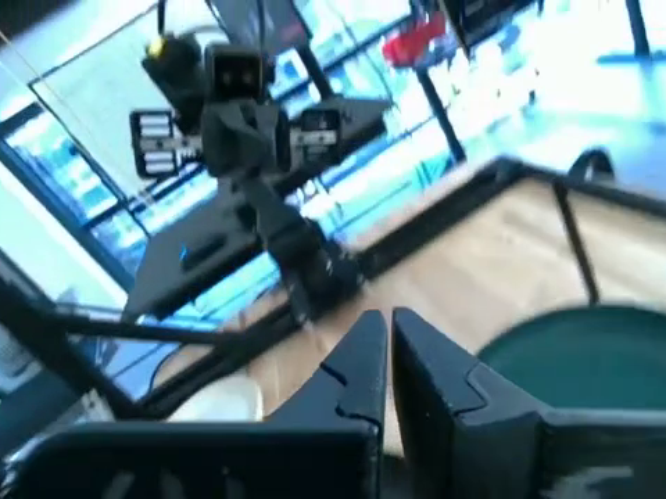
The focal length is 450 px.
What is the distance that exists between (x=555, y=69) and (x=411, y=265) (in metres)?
3.454

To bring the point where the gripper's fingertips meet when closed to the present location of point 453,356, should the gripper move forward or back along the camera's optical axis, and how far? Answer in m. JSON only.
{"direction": "back", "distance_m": 0.031}

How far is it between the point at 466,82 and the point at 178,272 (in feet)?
9.938

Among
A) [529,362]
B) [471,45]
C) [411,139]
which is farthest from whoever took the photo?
[411,139]

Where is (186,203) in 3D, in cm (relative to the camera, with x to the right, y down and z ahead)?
(-102.6, -32.7, 319.8)

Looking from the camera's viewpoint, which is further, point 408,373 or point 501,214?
point 501,214

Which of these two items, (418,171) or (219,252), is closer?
(219,252)

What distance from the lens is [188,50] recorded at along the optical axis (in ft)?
1.422

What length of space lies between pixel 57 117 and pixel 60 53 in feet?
1.254

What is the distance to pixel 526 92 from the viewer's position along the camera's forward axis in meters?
3.456

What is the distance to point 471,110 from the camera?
3.485 meters

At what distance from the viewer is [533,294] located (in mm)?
510

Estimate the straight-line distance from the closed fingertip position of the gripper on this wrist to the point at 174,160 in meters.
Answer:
0.333

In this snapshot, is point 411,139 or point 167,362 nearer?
point 167,362

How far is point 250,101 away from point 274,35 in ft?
2.365

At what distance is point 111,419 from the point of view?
0.662 m

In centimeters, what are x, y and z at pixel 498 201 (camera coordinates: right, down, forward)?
(26.5, -7.6, 71.3)

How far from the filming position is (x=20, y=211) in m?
3.029

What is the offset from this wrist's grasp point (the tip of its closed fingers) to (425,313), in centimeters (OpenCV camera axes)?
(10.7, 6.5, 47.5)

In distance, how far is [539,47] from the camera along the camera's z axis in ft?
10.968

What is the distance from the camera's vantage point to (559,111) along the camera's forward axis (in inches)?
118.87

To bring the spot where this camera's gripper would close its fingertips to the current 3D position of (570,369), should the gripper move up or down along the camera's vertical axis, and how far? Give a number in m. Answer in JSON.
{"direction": "down", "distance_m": 0.071}

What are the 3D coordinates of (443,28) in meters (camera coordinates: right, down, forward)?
(0.631, -1.262, 2.550)

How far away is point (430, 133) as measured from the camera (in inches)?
135.12

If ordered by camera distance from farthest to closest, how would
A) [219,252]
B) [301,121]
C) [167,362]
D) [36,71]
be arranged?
[36,71] → [219,252] → [167,362] → [301,121]

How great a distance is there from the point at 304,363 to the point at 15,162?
3.259 meters

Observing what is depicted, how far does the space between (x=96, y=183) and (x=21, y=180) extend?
466mm
